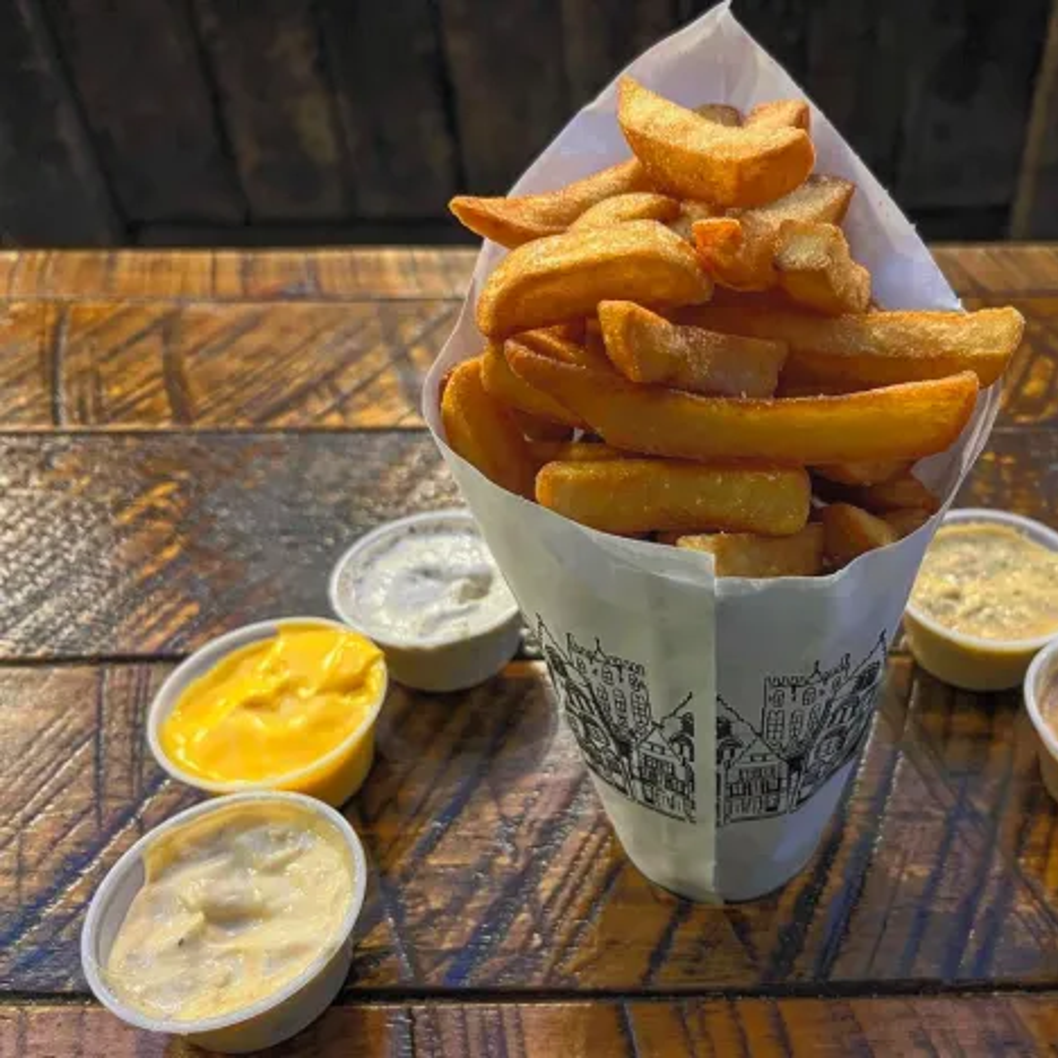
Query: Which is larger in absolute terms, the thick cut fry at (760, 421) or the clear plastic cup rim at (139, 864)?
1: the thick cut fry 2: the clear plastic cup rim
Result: 1
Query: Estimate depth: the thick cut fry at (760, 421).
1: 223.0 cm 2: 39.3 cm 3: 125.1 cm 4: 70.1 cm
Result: 2
